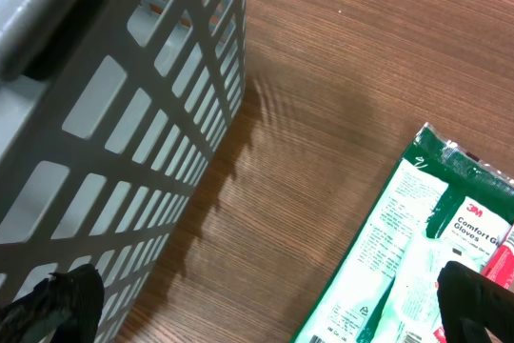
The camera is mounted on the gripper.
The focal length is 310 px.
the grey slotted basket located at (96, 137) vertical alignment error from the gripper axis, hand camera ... 3.3 cm up
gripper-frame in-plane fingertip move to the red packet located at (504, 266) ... 21.5 cm to the right; 13.5 cm down
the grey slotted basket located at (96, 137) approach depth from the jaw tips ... 4.0 cm
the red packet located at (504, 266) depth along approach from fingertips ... 15.1 cm
